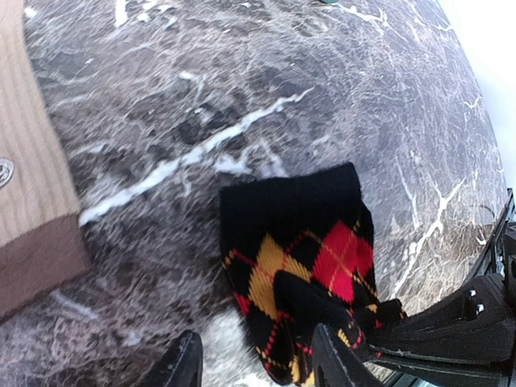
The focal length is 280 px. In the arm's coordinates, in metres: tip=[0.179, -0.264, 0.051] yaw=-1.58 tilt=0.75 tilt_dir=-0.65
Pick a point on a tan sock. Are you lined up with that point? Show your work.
Tan sock: pixel (42, 246)
Spot straight below the gripper: (216, 314)
Offset right in the picture: about -0.081 m
Offset up in the picture: about 0.033 m
Picture right, in the arm's axes = (cos(yaw), sin(yaw)) = (cos(-1.58), sin(-1.58)) = (-0.009, -1.000)
Picture up, in the arm's axes = (-sin(yaw), cos(yaw)) = (1.000, -0.009)
Move = offset right * picture right + offset up * picture up = -0.081 * (-0.009, -1.000) + 0.033 * (1.000, -0.009) = (0.034, 0.081) m
Target = tip + move = (0.179, -0.264) + (0.034, 0.081) = (0.213, -0.183) m
Length of the move = sqrt(0.034^2 + 0.081^2) = 0.088 m
Lined up (within 0.02 m)? 0.088 >= 0.02, so no
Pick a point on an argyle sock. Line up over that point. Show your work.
Argyle sock: pixel (296, 238)
Spot straight below the gripper: (216, 314)
Offset right in the picture: about 0.044 m
Offset up in the picture: about 0.038 m
Picture right, in the arm's axes = (cos(yaw), sin(yaw)) = (cos(-1.58), sin(-1.58)) = (-0.009, -1.000)
Picture up, in the arm's axes = (-sin(yaw), cos(yaw)) = (1.000, -0.009)
Move = offset right * picture right + offset up * picture up = 0.044 * (-0.009, -1.000) + 0.038 * (1.000, -0.009) = (0.038, -0.044) m
Target = tip + move = (0.179, -0.264) + (0.038, -0.044) = (0.217, -0.308) m
Length of the move = sqrt(0.038^2 + (-0.044)^2) = 0.058 m
Lined up to begin with (within 0.02 m)? 0.058 >= 0.02, so no
